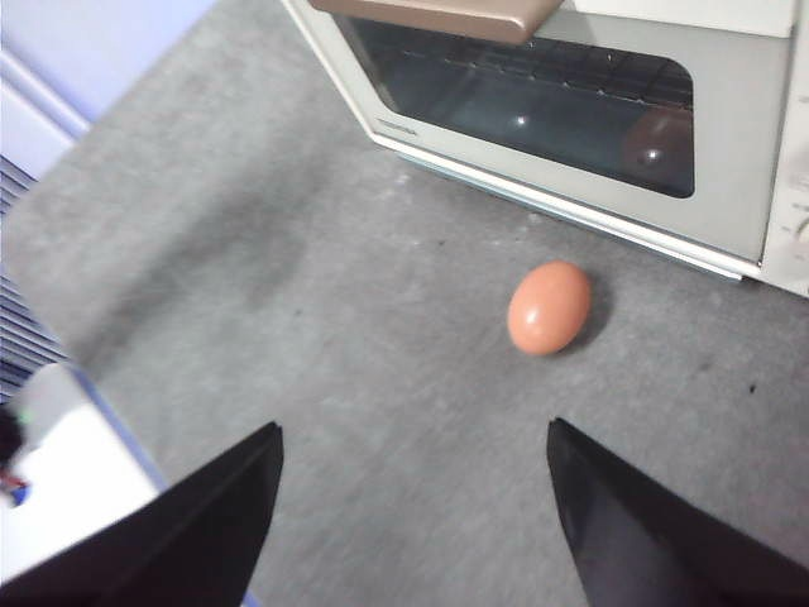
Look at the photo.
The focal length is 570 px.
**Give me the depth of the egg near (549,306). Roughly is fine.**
approximately 320 millimeters

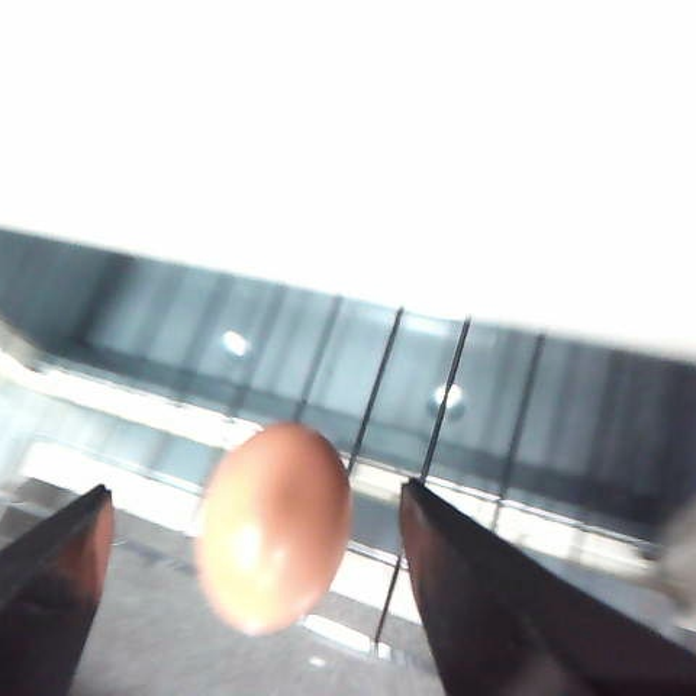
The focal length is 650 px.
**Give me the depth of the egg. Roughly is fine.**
approximately 174 millimeters

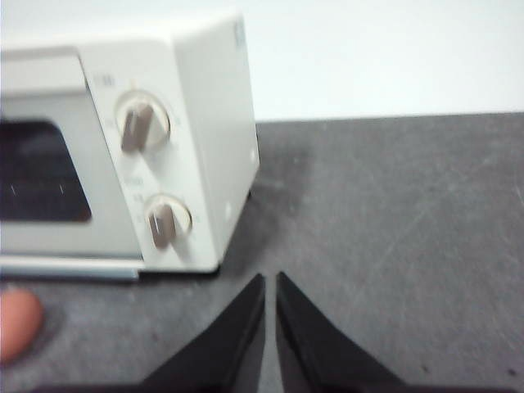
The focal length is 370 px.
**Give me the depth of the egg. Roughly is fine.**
approximately 276 millimeters

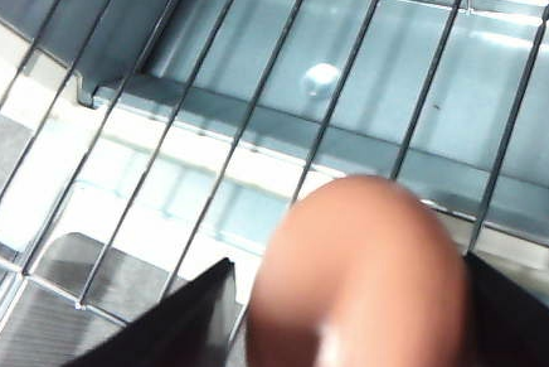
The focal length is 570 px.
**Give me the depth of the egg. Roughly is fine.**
approximately 96 millimeters

